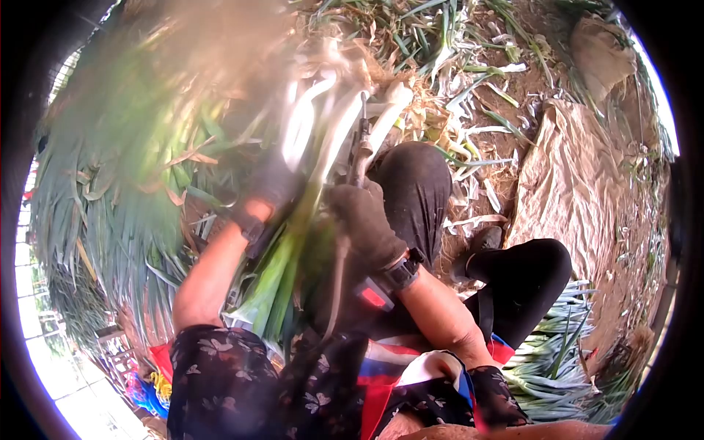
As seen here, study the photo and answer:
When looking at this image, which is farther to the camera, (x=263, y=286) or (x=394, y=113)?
(x=394, y=113)

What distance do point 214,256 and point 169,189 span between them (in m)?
0.250

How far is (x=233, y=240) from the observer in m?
0.293

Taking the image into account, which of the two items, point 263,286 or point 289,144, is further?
point 289,144

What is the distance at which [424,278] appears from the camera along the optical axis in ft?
0.932

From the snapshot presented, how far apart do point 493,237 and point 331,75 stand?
0.724 metres

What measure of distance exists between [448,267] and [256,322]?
2.116 feet

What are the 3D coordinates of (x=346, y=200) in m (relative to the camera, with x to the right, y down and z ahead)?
(0.005, -0.016, 0.273)

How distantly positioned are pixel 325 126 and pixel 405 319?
1.249 ft

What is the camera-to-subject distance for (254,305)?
31.0cm

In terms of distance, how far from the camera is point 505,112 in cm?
67.6

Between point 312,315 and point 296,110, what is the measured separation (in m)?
0.385

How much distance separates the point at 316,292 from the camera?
0.401 meters

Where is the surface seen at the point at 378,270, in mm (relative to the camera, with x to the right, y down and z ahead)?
(47, 73, 285)

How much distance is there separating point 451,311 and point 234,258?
12.76 inches

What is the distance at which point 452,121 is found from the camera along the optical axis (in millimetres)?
706

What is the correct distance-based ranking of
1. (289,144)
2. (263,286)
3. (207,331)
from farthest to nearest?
1. (289,144)
2. (263,286)
3. (207,331)

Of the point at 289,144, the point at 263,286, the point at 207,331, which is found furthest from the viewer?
the point at 289,144

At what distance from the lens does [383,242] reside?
275mm

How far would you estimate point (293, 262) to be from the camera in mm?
370

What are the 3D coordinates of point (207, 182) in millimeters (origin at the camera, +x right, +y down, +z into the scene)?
(-329, -77, 478)

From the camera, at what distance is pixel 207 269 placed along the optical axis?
0.259 m
